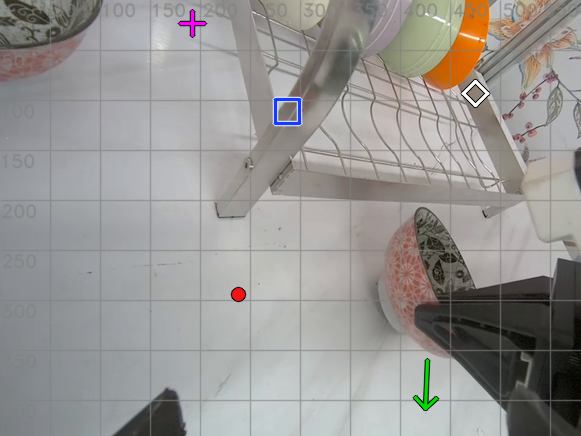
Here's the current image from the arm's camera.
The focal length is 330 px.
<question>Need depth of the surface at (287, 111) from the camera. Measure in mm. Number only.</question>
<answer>162</answer>
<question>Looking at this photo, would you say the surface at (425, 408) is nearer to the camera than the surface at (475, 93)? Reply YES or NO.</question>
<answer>YES.</answer>
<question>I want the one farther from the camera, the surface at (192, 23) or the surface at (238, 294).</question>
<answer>surface at (192, 23)</answer>
